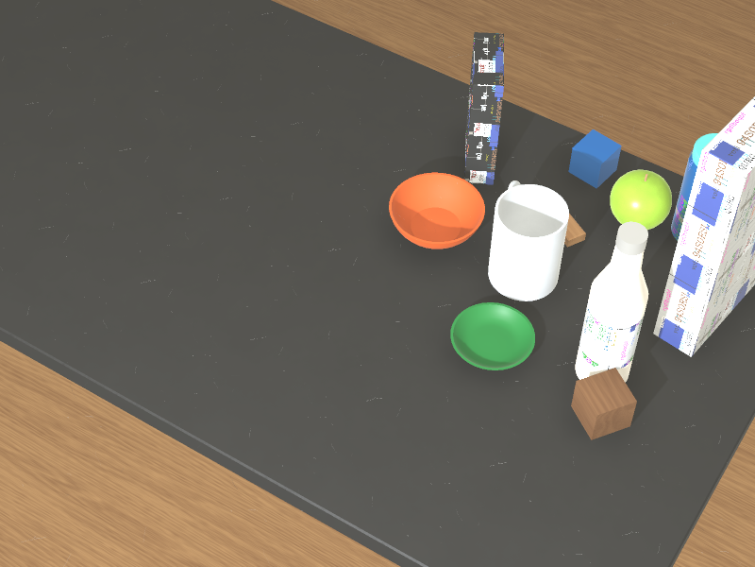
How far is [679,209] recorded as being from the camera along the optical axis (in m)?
1.68

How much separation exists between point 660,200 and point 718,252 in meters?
0.22

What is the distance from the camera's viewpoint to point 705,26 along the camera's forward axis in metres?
3.34

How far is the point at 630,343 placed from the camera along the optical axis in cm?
151.7

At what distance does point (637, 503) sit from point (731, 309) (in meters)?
0.29

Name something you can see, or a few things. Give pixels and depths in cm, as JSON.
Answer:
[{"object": "cube", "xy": [595, 158], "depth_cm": 174.2}, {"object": "mug", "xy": [525, 256], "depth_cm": 159.4}]

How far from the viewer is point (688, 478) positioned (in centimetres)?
150.7

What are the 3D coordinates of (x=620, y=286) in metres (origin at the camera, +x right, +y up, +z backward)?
(0.247, -0.003, -1.453)

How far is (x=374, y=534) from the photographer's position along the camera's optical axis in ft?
4.79

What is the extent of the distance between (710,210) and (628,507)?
0.32 m

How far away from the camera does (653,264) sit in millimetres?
1693

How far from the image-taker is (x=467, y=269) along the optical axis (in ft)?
5.53

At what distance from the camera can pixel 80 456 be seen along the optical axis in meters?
2.58

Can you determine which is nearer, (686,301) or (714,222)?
(714,222)

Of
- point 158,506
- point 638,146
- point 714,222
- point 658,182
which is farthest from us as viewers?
point 638,146

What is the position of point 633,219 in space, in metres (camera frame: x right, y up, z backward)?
(0.303, 0.075, -1.688)

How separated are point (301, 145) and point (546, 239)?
39.0 cm

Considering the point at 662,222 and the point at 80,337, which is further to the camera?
the point at 662,222
